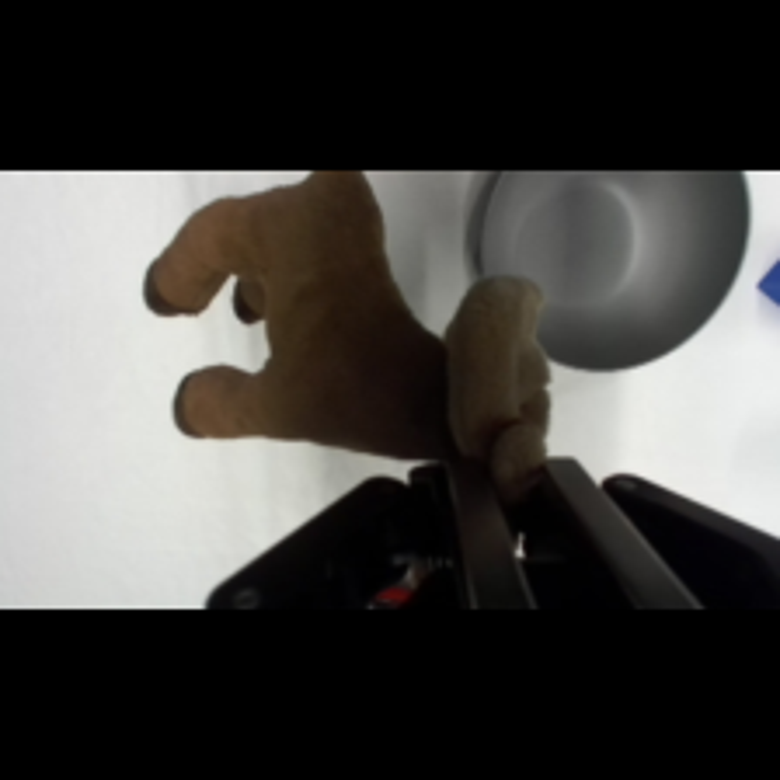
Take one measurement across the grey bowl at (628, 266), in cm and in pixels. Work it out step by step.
Physical size ~ 17.0 cm
Edges: (482, 271), (736, 271)
Size in the image = 736 - 482 = 254 px
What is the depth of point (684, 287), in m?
0.309
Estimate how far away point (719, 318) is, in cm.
34.8
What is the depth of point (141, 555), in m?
0.394
